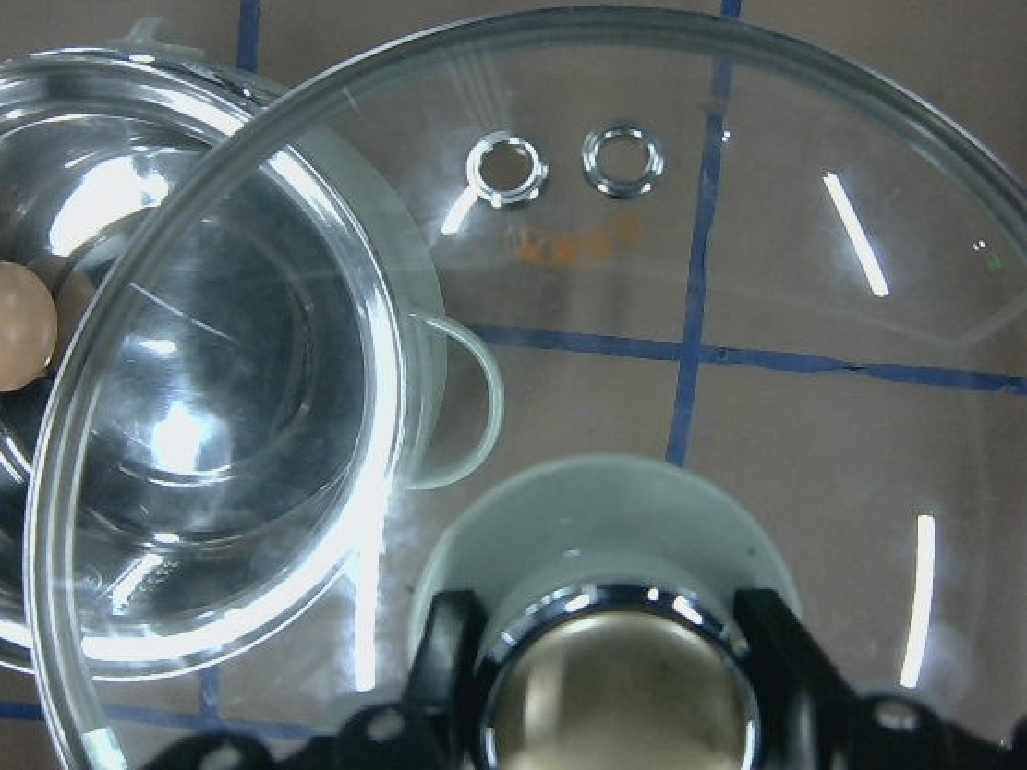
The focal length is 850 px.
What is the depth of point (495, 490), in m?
0.159
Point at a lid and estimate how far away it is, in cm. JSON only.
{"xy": [741, 266], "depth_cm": 44.4}
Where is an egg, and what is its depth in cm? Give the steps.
Location: (2, 309)
Edges: (2, 263), (2, 390)
Span in the image = 390 − 263 = 127 px
True span ≈ 5.7 cm
Distance from the camera = focal length × true span / span in the image = 850 × 5.7 / 127 = 38.1 cm
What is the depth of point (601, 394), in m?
0.460
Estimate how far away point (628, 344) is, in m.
0.458
